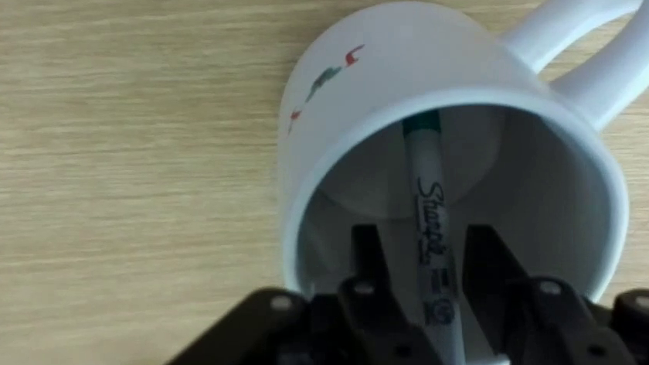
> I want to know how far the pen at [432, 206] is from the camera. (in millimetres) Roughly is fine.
183 millimeters
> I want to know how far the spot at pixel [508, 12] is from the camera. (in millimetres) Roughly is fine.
222 millimeters
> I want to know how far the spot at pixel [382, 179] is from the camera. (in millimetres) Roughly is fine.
250 millimeters
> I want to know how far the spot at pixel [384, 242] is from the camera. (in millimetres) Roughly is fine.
241 millimeters
